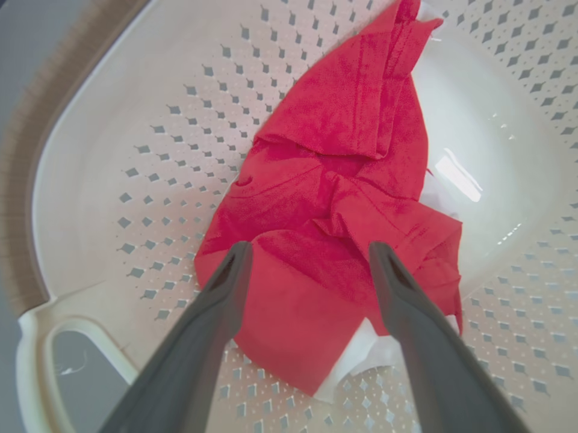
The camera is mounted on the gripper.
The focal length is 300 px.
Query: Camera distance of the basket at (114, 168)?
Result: about 15 cm
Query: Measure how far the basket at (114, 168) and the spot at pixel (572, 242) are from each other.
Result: about 24 cm
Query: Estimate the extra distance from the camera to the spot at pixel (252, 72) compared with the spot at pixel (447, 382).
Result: about 10 cm
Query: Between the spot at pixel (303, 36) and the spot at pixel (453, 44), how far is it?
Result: about 9 cm
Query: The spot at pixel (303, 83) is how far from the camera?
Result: about 17 cm
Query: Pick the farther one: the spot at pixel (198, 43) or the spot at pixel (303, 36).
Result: the spot at pixel (303, 36)
